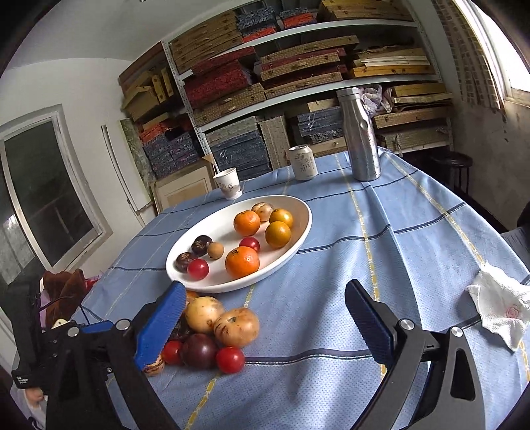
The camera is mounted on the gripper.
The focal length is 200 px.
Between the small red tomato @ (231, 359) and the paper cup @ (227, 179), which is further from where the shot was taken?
The paper cup, by depth.
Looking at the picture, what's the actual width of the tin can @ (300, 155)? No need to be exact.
6 centimeters, roughly.
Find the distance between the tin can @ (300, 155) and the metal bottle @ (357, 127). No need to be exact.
roughly 17 centimeters
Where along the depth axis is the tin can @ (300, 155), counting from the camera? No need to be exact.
Depth: 50 centimeters.
